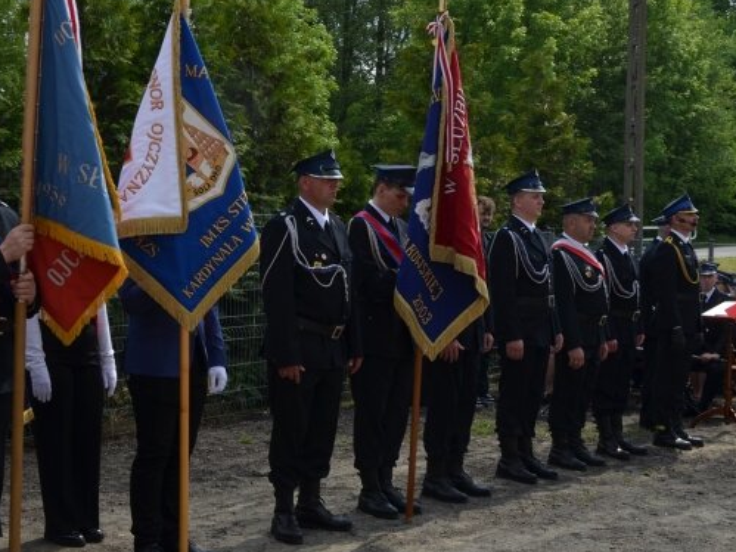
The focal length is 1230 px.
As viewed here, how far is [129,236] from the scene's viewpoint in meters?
5.98

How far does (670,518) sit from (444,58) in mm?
3240

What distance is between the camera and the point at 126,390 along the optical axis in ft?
33.6

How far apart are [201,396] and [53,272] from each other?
1319 millimetres

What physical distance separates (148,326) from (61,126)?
1.23m

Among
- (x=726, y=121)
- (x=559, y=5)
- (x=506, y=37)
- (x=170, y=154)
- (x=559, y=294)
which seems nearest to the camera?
(x=170, y=154)

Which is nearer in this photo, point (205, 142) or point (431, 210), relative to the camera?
point (205, 142)

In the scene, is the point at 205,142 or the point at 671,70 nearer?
the point at 205,142

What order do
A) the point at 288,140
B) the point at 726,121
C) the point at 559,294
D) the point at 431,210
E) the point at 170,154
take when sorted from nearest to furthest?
the point at 170,154 < the point at 431,210 < the point at 559,294 < the point at 288,140 < the point at 726,121

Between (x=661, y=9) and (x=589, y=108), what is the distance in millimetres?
5422

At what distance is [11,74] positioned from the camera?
35.7 feet

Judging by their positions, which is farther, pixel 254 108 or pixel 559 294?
pixel 254 108

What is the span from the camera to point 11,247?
501 centimetres

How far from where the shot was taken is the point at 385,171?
7535 millimetres

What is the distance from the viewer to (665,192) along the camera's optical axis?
44.6m

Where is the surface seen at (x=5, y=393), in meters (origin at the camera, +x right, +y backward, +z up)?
(-1.59, -5.35, -0.52)

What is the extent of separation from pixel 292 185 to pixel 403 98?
10.2 feet

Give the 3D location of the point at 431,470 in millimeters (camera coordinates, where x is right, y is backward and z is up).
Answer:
(420, -8255, -1290)

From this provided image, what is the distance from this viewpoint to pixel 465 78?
2239 centimetres

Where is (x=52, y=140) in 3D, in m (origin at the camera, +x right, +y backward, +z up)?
(-1.39, -5.34, 0.59)

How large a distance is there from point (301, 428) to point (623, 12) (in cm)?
3812

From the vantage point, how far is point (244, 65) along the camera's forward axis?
14908 mm

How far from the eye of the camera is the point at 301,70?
18417 millimetres
